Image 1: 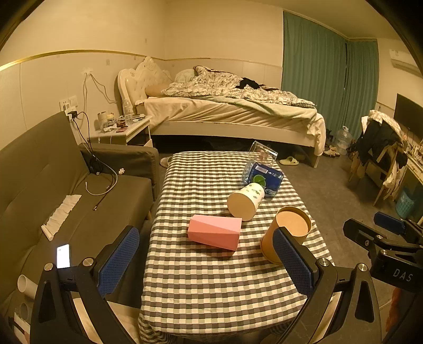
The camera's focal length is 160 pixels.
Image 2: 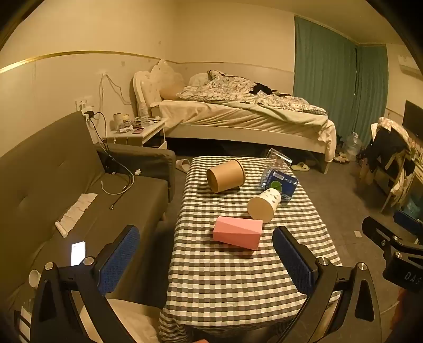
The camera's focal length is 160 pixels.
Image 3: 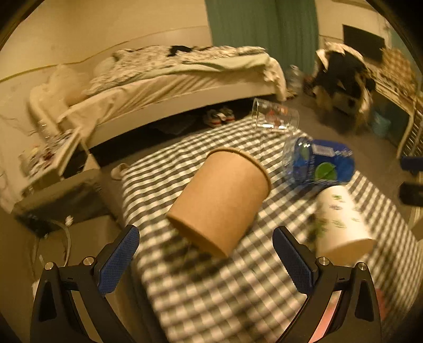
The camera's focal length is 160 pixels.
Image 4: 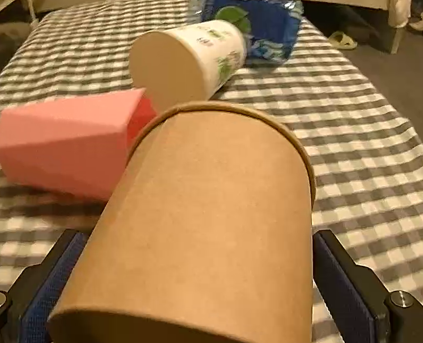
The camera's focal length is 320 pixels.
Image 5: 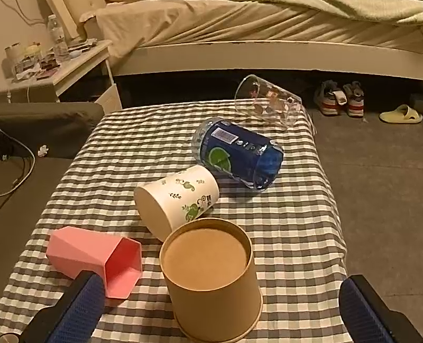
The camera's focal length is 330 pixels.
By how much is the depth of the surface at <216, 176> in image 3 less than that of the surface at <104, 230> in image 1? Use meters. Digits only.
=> 0.40
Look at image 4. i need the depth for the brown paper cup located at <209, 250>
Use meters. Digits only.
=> 0.08
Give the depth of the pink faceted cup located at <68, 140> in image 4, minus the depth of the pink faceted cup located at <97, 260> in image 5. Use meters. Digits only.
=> -0.13
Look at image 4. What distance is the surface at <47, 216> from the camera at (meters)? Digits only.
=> 0.18
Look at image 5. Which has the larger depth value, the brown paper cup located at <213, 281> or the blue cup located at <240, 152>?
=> blue cup
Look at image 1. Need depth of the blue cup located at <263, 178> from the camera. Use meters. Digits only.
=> 0.42
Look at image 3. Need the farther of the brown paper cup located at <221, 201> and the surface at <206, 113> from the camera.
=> surface at <206, 113>
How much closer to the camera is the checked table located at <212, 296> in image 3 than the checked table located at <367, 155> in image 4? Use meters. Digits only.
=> 0.09
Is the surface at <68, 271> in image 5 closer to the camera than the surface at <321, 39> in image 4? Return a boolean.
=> true
